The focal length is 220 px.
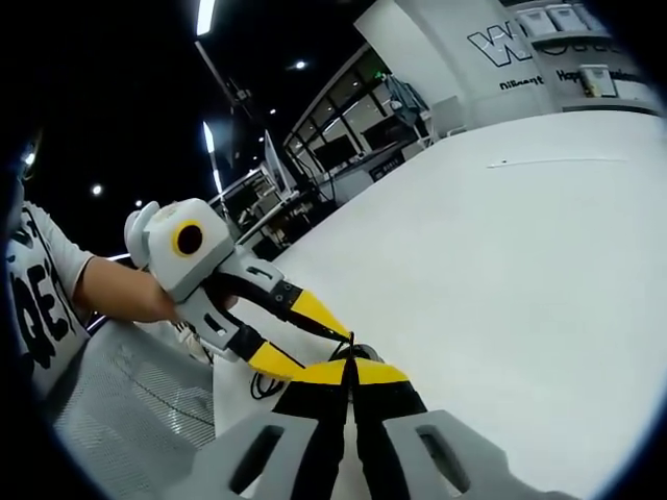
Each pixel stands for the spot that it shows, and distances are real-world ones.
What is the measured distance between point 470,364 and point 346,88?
4.250 m

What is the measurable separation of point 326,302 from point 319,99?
14.900ft

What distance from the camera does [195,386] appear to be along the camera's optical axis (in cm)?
21.6

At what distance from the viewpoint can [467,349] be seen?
4.48 inches

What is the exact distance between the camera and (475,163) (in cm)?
38.3

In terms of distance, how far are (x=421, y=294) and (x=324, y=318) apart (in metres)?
0.087

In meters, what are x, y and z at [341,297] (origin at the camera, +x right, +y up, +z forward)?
(-0.003, -0.047, 0.251)

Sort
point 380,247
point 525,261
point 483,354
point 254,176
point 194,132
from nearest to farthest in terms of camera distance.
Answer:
1. point 483,354
2. point 525,261
3. point 380,247
4. point 194,132
5. point 254,176

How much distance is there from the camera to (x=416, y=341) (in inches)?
5.68

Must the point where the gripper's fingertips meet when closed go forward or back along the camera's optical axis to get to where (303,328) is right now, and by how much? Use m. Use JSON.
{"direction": "forward", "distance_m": 0.036}

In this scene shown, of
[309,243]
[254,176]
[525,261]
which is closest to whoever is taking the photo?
[525,261]

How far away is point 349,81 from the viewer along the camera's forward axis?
2.935m

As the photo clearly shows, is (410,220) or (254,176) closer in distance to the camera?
(410,220)

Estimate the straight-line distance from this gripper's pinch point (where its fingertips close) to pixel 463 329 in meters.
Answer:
0.077

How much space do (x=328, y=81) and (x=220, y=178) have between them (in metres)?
2.920

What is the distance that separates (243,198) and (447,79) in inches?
130.20

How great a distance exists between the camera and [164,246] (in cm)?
11.9

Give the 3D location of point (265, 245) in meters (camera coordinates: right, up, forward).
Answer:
(-1.280, 0.179, 3.436)

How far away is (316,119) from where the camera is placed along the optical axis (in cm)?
406.2

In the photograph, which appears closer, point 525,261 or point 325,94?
point 525,261

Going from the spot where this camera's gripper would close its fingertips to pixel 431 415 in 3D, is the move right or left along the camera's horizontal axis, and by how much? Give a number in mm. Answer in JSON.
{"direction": "right", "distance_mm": 23}

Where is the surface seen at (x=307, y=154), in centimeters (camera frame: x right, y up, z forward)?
(-76.7, 216.6, 431.6)

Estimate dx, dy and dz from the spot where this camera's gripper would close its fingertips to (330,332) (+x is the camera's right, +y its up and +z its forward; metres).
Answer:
(-0.013, 0.007, 0.026)

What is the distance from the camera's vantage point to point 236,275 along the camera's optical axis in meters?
0.170

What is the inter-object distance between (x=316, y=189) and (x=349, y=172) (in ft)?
4.787

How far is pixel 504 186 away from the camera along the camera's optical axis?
23.8 cm

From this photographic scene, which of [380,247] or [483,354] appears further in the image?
[380,247]
